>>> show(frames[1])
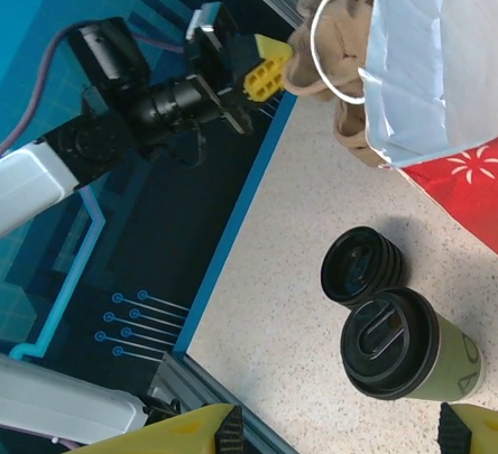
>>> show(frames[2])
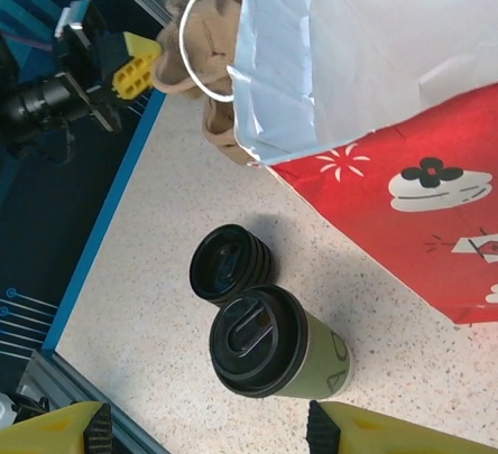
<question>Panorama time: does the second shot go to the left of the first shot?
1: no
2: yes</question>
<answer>1</answer>
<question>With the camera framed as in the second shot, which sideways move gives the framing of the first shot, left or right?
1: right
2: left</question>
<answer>2</answer>
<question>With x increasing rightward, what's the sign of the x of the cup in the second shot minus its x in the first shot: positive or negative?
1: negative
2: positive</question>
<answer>1</answer>
